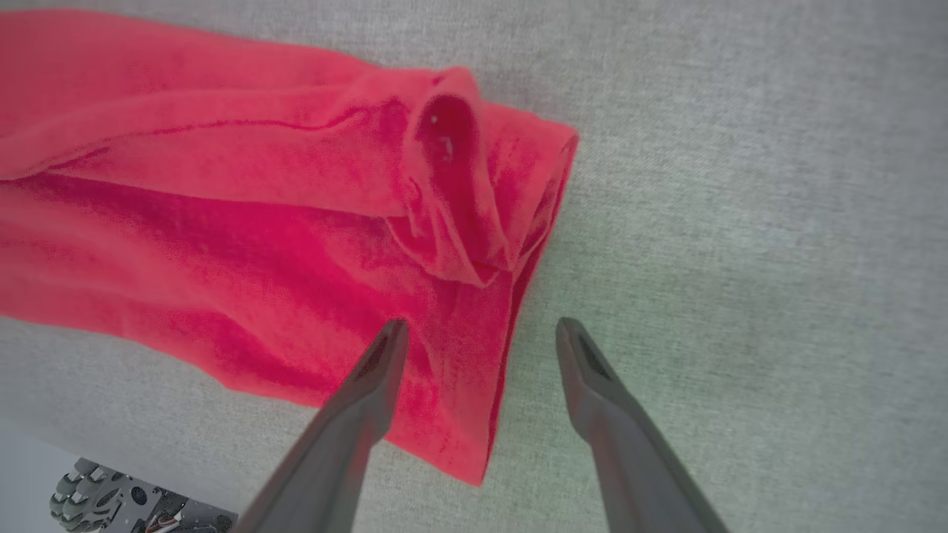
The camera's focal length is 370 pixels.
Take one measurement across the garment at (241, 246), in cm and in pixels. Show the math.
Physical size ≈ 12.8 cm
Edges: (206, 371), (297, 47)
Apparent size = √((297 - 206)² + (371 - 47)²) = 337 px
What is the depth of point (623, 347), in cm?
12.3
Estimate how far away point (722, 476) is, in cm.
12.3
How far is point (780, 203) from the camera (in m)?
0.110
